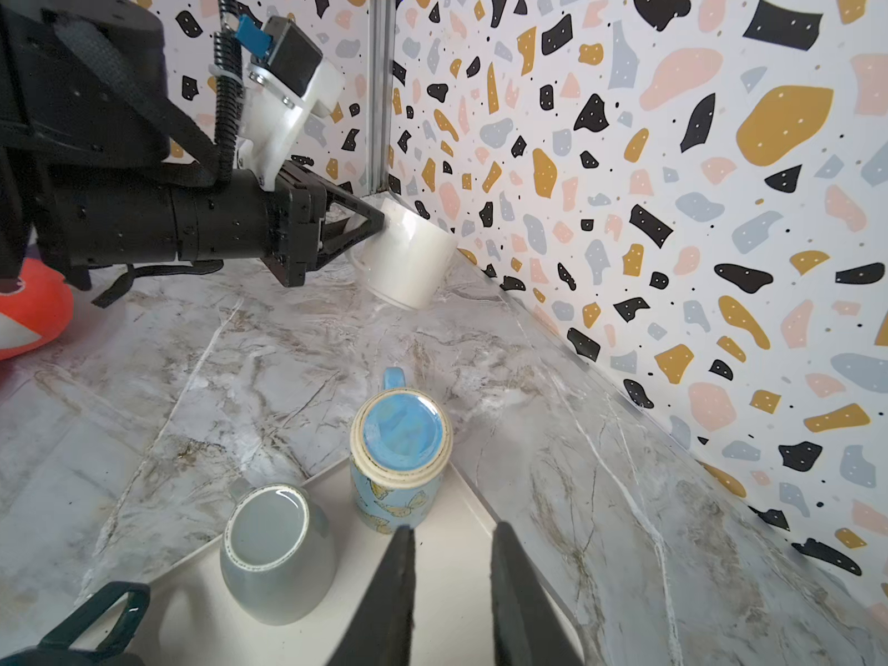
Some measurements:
Query: How far in the gripper's pointing direction does the mug at (407, 261) lie beyond the fingertips? No need to be exact.
Result: 27 cm
Query: How far left or right of the fingertips is the mug at (407, 261)? No need to be exact.
Result: left: 5 cm
